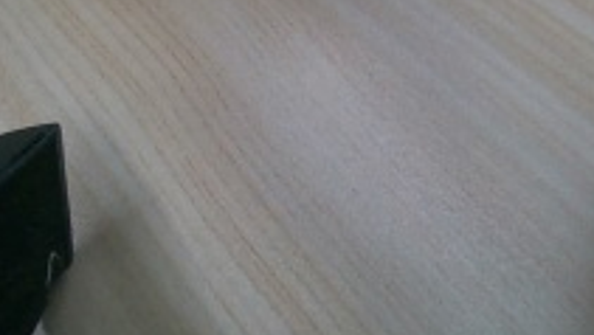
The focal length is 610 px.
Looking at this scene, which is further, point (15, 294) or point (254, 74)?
point (254, 74)

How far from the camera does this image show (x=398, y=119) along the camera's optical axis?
0.107 m

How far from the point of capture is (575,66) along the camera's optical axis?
11.1cm

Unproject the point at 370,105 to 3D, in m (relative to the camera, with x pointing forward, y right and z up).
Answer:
(0.108, 0.013, 0.011)

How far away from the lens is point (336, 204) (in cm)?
10.2

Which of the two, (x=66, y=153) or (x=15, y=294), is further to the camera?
(x=66, y=153)

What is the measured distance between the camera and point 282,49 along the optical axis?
0.370ft

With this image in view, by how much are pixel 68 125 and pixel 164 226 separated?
1.03 inches

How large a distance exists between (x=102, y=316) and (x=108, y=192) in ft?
0.065

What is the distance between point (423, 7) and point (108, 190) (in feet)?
0.220

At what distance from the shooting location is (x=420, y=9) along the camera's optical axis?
4.56 inches

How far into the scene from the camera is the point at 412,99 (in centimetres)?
10.9

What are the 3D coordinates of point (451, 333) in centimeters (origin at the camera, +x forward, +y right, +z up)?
(9.5, 2.3, -2.5)

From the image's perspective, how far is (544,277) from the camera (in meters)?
0.097

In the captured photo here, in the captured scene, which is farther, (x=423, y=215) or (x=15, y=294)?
(x=423, y=215)

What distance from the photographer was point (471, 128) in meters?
0.107

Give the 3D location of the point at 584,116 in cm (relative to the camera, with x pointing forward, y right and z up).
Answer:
(10.7, 5.1, 0.9)

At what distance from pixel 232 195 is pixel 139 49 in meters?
0.034

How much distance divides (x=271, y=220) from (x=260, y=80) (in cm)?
2.6

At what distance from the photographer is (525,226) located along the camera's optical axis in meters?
0.100
